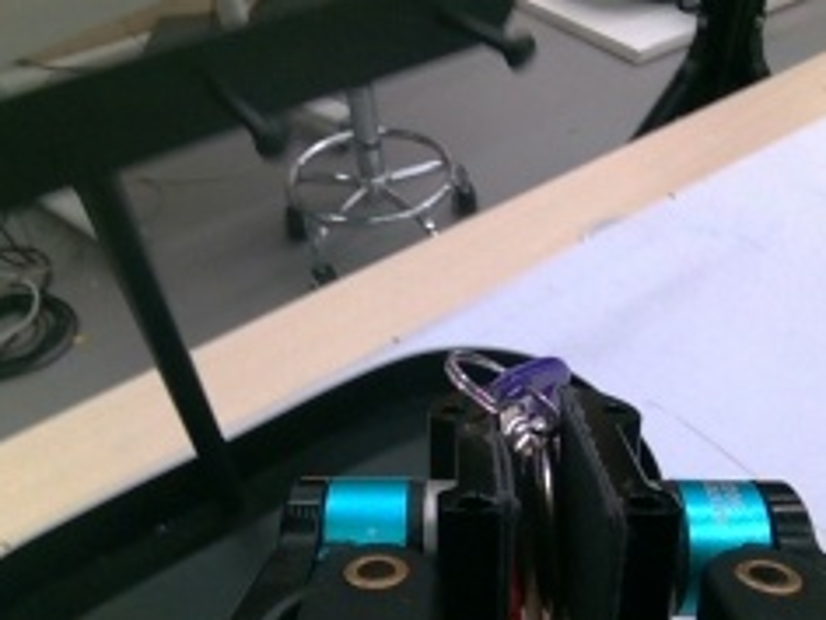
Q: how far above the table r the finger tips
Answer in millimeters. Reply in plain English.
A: The drop is 178 millimetres.
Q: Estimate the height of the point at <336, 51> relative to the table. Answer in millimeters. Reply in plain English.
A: Its height is 183 millimetres.
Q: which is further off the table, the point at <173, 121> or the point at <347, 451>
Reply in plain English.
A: It's the point at <173, 121>.
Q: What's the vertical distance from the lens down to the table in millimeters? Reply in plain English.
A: The camera is at 269 millimetres.
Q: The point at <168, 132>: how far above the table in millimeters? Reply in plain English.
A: Its height is 177 millimetres.
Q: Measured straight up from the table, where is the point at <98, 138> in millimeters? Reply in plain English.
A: It's 181 millimetres up.
